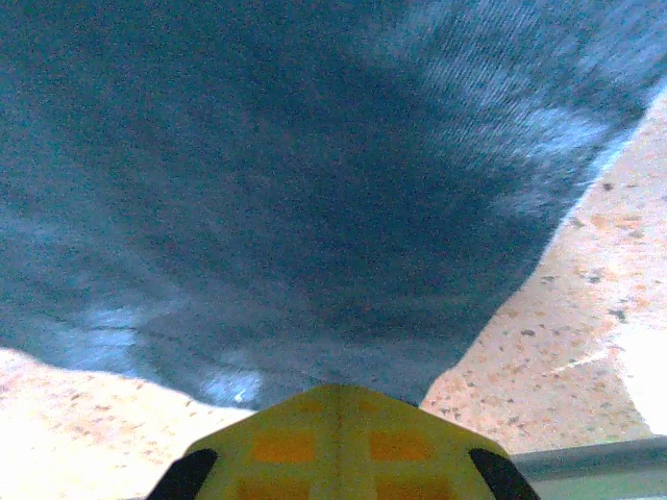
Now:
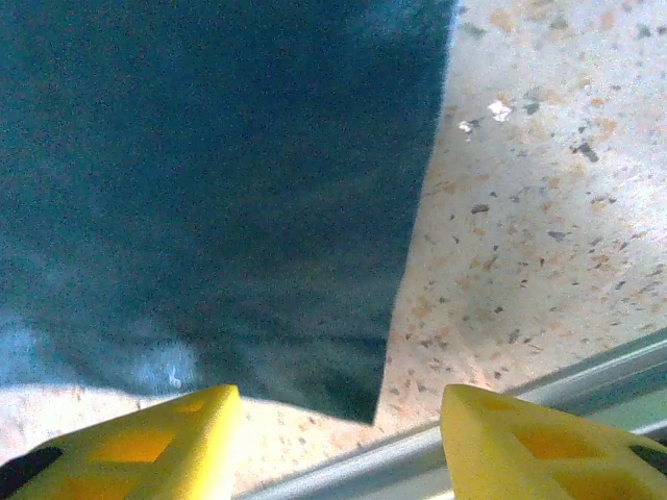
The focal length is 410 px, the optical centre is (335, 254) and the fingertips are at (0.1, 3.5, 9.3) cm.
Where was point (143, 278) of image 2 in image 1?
[252, 321]
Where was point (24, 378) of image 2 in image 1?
[107, 368]
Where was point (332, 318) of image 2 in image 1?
[384, 379]
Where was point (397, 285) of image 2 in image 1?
[444, 370]
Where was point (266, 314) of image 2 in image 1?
[334, 366]
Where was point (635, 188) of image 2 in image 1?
[642, 347]
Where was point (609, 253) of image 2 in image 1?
[607, 382]
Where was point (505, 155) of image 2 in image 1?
[562, 303]
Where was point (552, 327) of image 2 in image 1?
[543, 421]
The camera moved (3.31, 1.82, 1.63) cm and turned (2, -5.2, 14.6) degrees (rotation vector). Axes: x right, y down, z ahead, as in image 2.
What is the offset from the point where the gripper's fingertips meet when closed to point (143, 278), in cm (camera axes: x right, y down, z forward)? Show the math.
In image 1: (252, 321)
Lens distortion: small
Corrected for the turn = (252, 321) rotated by (-2, 5.2, -14.6) degrees = (310, 349)
Parallax in x = 310 - 143 = 167 px
Pixels from centre = 310 - 335 = -25 px
Depth = (focal length × move right - pixels from centre × move ahead) / parallax = (410 × 3.31 - (-25) × 1.63) / 167 = (1357.1 - (-40.75)) / 167 = 1397.85 / 167 = 8.4 cm
Right of the camera = (x - centre x) × depth / focal length = (143 - 335) × 8.4 / 410 = -3.9 cm
Down from the camera = (y - centre y) × depth / focal length = (278 - 254) × 8.4 / 410 = 0.5 cm
Offset = (right, down, depth) - fingertips = (-3.9, 0.5, 8.4) - (0.1, 3.5, 9.3) = (-4.0, -3.0, -0.9) cm
If I closed now, would that point be between the fingertips? no
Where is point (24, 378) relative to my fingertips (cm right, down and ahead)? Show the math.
In image 1: (107, 368)
Lens distortion: small
Corrected for the turn = (107, 368) rotated by (-2, 5.2, -14.6) degrees = (187, 426)
Parallax in x = 187 - 24 = 163 px
Pixels from centre = 187 - 335 = -148 px
Depth = (focal length × move right - pixels from centre × move ahead) / parallax = (410 × 3.31 - (-148) × 1.63) / 163 = (1357.1 - (-241.24)) / 163 = 1598.34 / 163 = 9.8 cm
Right of the camera ≈ -7.6 cm
Down from the camera ≈ 3.0 cm
Offset = (right, down, depth) - fingertips = (-7.6, 3.0, 9.8) - (0.1, 3.5, 9.3) = (-7.7, -0.5, 0.5) cm
If I closed now, would that point be between the fingertips? no
